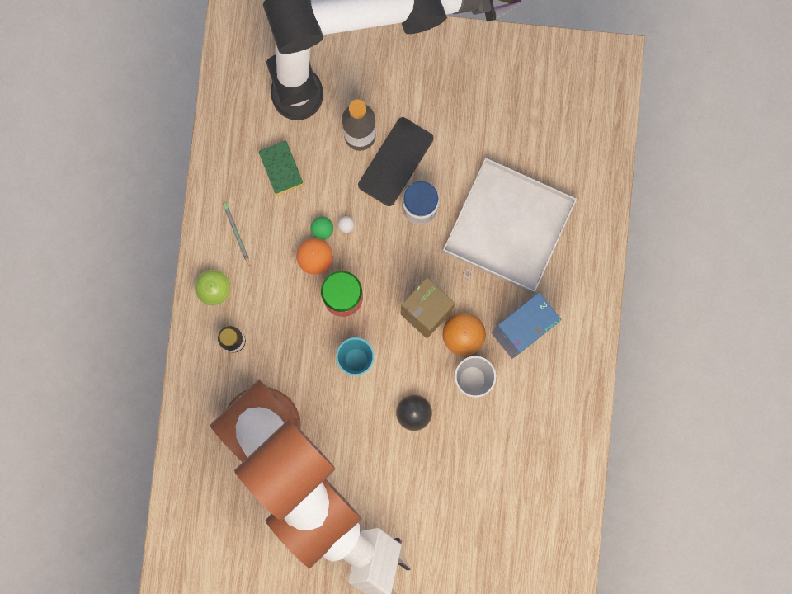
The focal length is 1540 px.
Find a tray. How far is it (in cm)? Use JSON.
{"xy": [509, 225], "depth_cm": 287.7}
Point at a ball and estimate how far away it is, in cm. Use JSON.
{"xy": [413, 412], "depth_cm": 277.9}
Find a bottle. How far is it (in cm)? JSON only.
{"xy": [231, 339], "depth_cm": 275.9}
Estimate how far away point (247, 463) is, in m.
2.381
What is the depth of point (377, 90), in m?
2.904
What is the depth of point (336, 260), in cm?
287.2
